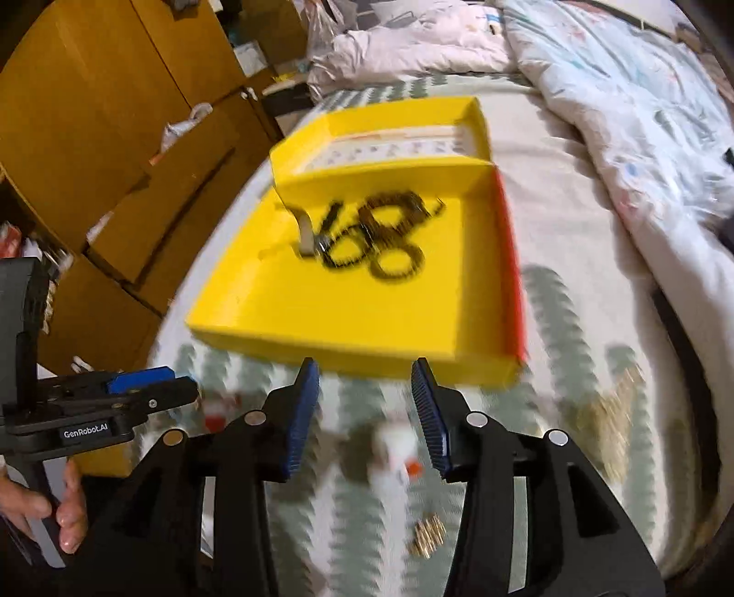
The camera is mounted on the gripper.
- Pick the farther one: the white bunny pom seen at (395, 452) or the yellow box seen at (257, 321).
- Probably the yellow box.
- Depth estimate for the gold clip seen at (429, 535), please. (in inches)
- Close to 6.3 in.
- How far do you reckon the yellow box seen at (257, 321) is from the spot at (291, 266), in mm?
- Estimated: 85 mm.
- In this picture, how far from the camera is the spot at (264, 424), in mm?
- About 76 mm from the camera.
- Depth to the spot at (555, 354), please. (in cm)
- The camera is 20.1 cm from the spot at (555, 354).
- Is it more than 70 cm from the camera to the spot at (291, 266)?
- nope
